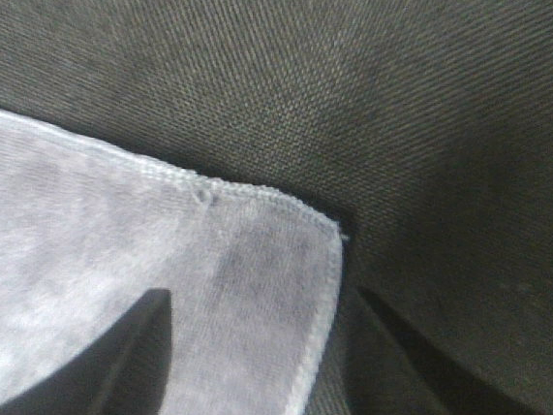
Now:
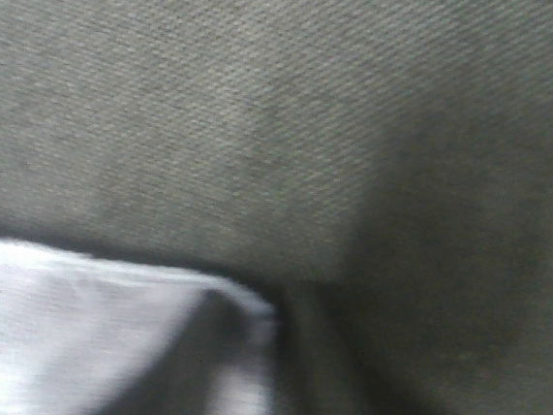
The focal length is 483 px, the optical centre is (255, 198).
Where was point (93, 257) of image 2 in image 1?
[208, 179]
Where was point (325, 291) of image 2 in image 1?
[396, 222]
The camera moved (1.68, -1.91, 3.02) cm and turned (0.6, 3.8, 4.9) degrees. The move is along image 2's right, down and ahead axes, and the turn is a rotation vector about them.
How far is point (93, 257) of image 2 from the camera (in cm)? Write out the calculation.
Match in image 1: (208, 179)
Lens distortion: small
Without the rotation = (208, 179) rotated by (-0.6, -3.8, -4.9) degrees = (174, 189)
Shift in x = 174 - 93 = 81 px
Pixels from centre = 174 - 255 = -81 px
Depth = (focal length * move right - pixels from centre * move ahead) / shift = (483 * 1.68 - (-81) * 3.02) / 81 = (811.44 - (-244.62)) / 81 = 1056.06 / 81 = 13.0 cm
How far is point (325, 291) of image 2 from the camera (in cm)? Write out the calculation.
Match in image 1: (396, 222)
Lens distortion: small
Without the rotation = (396, 222) rotated by (-0.6, -3.8, -4.9) degrees = (364, 216)
Shift in y = 216 - 291 = -75 px
Pixels from centre = 216 - 198 = 18 px
Depth = (focal length * move down - pixels from centre * move ahead) / shift = (483 * (-1.91) - 18 * 3.02) / (-75) = (-922.53 - 54.36) / (-75) = -976.89 / (-75) = 13.0 cm
